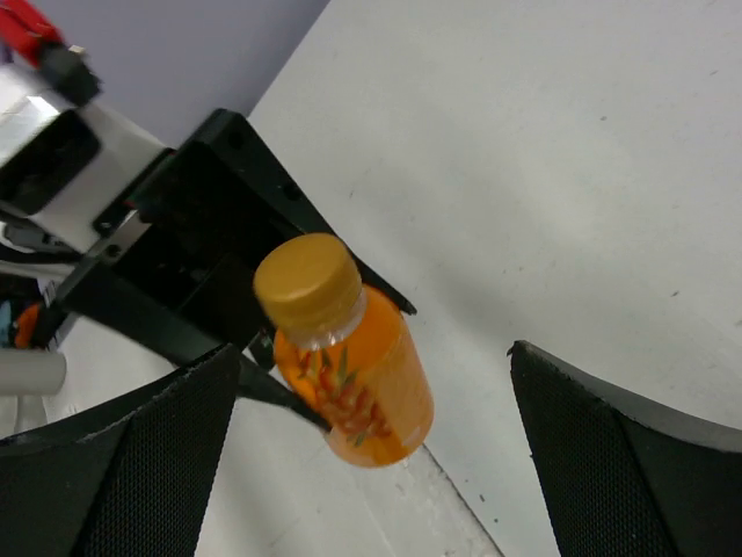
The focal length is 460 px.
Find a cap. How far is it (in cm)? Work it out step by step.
Pixel: (307, 279)
Edge pixels: (264, 310), (353, 260)
Apparent size = √((353 − 264)² + (310 − 260)²) = 102 px
Real size ≈ 3.5 cm
Depth = focal length × real size ÷ apparent size = 460 × 3.5 ÷ 102 = 15.8 cm
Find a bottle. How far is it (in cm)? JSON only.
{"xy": [343, 348], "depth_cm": 16.9}
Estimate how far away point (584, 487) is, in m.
0.10
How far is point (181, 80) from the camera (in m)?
0.66
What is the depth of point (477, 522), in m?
0.41
